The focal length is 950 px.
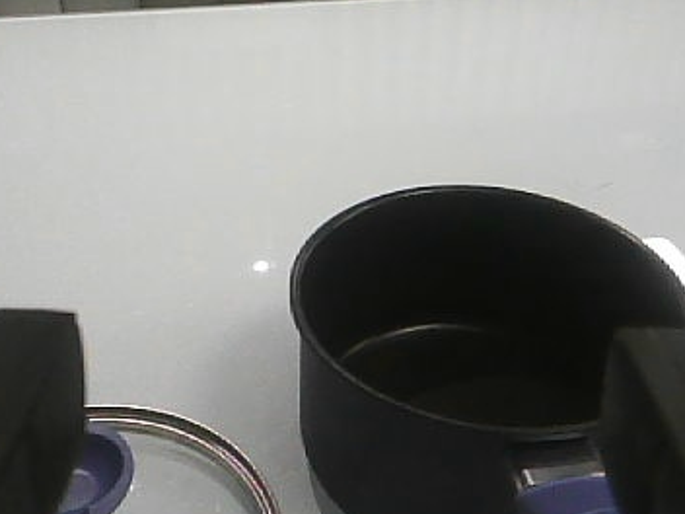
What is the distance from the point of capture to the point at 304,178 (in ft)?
2.147

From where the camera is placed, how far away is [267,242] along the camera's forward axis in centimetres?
58.9

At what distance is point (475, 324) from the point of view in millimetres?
514

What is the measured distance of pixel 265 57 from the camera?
818 mm

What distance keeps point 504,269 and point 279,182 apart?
212mm

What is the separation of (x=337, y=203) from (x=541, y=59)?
0.304 m

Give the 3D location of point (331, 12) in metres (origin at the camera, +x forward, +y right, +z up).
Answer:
(0.907, -0.010, 0.237)

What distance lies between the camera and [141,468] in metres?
0.445

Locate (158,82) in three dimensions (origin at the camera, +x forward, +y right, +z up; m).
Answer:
(0.770, -0.150, 0.142)

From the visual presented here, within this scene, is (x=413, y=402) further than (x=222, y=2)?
No

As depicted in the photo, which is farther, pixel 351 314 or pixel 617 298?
pixel 351 314

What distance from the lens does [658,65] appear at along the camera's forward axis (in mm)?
827

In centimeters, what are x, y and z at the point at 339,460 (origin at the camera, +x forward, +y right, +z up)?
(40.6, -0.1, -8.3)

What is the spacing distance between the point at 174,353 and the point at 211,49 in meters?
0.397

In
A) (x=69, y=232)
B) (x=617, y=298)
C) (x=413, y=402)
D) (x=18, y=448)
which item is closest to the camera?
(x=18, y=448)

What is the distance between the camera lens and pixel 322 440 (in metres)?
0.415

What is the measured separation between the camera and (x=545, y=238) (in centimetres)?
46.6

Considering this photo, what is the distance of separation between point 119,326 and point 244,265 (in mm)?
83

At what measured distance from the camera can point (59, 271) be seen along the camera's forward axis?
1.842ft

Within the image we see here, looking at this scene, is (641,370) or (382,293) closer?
(641,370)

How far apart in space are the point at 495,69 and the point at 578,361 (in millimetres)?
393

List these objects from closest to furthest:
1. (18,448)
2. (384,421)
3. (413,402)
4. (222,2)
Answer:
1. (18,448)
2. (384,421)
3. (413,402)
4. (222,2)

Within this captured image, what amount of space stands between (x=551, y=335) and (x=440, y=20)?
0.490 m
